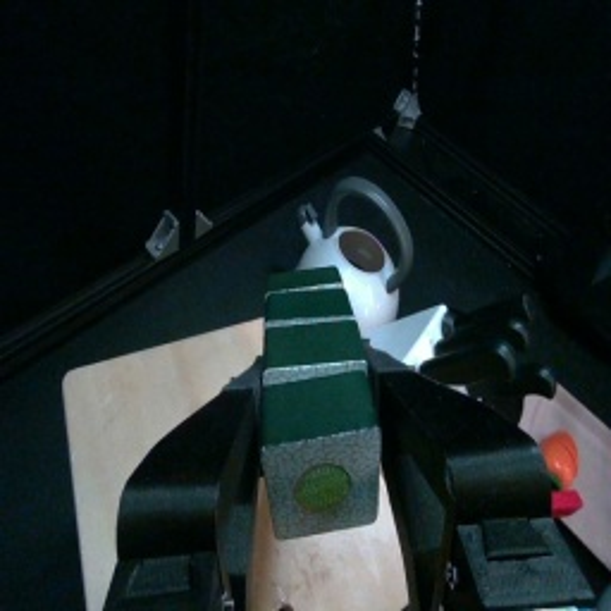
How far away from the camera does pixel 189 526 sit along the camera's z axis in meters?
0.069

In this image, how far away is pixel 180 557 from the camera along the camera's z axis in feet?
0.228

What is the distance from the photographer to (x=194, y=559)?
0.070m

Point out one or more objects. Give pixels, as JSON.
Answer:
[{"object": "dark green block-shaped sushi roll", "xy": [318, 395]}, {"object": "round silver kettle", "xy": [363, 235]}]
